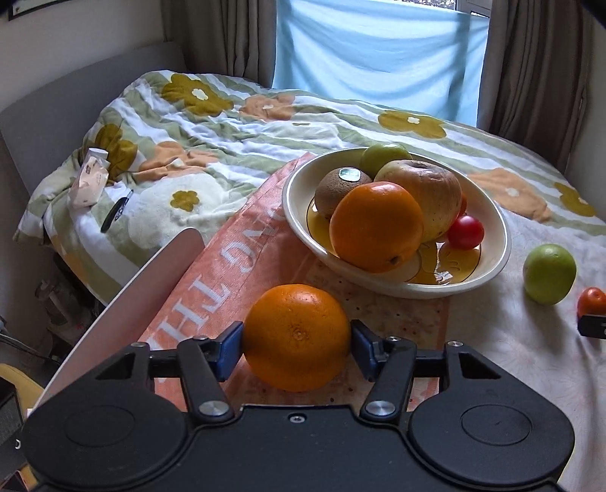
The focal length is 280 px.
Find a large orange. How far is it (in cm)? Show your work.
Location: (297, 333)
Edges: (242, 337), (350, 337)
Span in pixels = 350 - 242 = 108 px
Physical span ≈ 5.2 cm
Distance from the camera = focal length × physical span / span in pixels = 280 × 5.2 / 108 = 13.5 cm
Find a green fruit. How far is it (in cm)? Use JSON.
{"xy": [377, 154], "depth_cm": 24.3}
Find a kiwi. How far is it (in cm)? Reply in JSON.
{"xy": [339, 181], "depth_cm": 22.3}
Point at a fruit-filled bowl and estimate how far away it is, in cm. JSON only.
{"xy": [440, 270], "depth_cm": 20.1}
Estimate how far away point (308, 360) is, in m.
0.122
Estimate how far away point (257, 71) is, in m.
1.289
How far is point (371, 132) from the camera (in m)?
0.855
